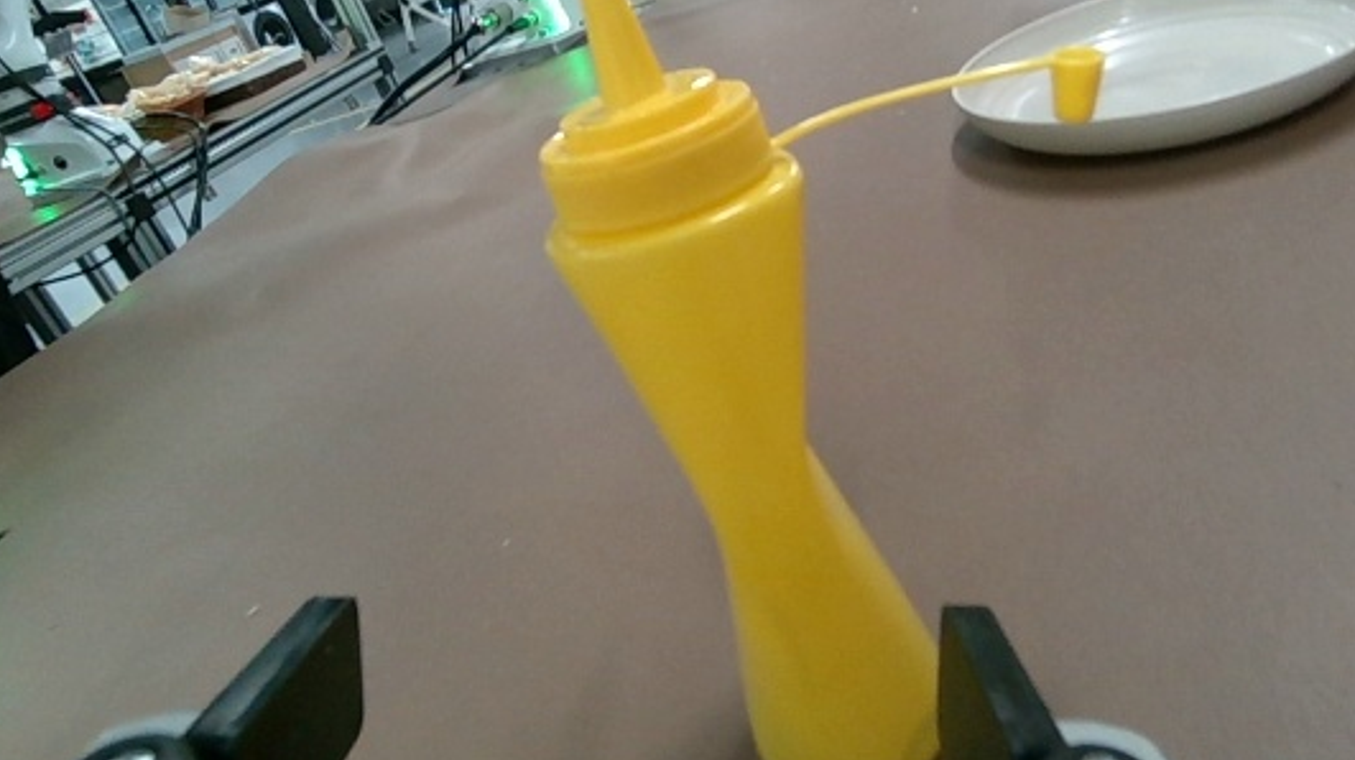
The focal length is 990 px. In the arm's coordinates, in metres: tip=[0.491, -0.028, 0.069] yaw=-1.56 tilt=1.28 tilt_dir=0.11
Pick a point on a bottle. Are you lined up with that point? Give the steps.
Bottle: pixel (674, 241)
Where the gripper would land if lowered straight down: below the picture
Gap right in the picture ≈ 0.023 m
Gap up in the picture ≈ 0.019 m
Picture right, in the arm's axes = (cos(yaw), sin(yaw)) = (cos(-1.56), sin(-1.56)) = (0.011, -1.000)
Picture up, in the arm's axes = (-sin(yaw), cos(yaw)) = (1.000, 0.011)
Move = gap right × picture right + gap up × picture up = 0.023 × (0.011, -1.000) + 0.019 × (1.000, 0.011) = (0.019, -0.023) m
Target = tip + move = (0.491, -0.028) + (0.019, -0.023) = (0.510, -0.051) m
Length of the move = √(0.019² + (-0.023)²) = 0.030 m
Lined up (within 0.02 m)? 0.030 ≥ 0.02, so no
